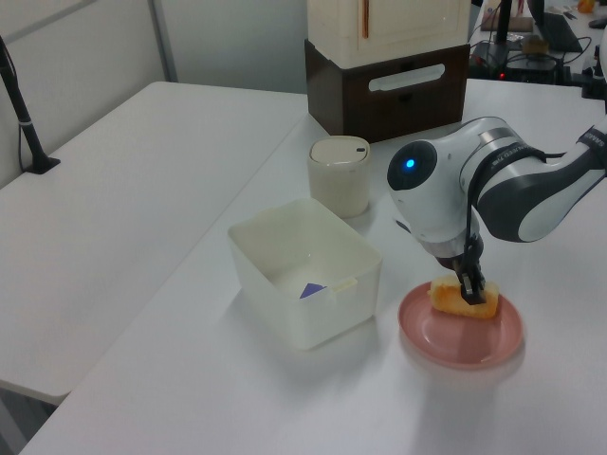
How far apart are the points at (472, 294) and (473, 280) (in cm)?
6.0
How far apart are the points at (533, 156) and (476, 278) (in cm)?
28.5
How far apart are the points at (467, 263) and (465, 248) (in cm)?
4.7
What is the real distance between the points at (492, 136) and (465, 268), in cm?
22.7
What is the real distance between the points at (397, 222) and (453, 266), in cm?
10.5
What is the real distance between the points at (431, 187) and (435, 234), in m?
0.10
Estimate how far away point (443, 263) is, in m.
0.86
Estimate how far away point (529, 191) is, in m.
0.65
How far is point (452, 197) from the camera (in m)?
0.73
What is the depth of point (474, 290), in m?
0.88
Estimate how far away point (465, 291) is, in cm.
88.6
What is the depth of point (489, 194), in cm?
68.6
